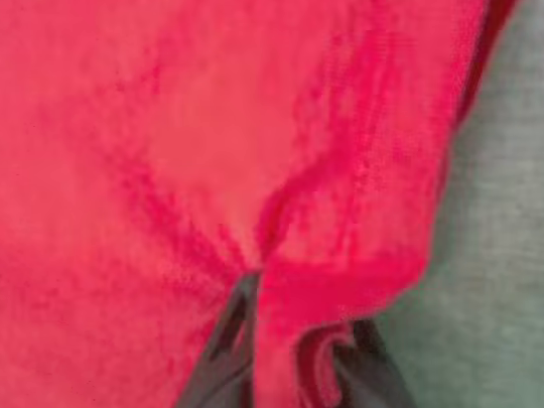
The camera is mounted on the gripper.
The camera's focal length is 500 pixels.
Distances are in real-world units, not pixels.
> Judging from the image, how far is the spot at 446,237 from the spot at 510,389? A rough figure will do. Reply in plain English.
Measured in 3D, the distance from the spot at 446,237 to the spot at 510,389 is 3 cm.
> camera to the spot at 510,389 distance pls
A rough figure will do. Reply in plain English.
The estimated depth of the spot at 510,389 from the camera is 8 cm.
> What's the 3D distance the spot at 542,22 to the spot at 543,257? A rough figure will do. Reply in plain English.
distance from the spot at 542,22 to the spot at 543,257 is roughly 4 cm
> Looking at this photo, what's the depth of the spot at 543,257? A rough figure will do. Reply in plain English.
As far as I can tell, the spot at 543,257 is 8 cm from the camera.
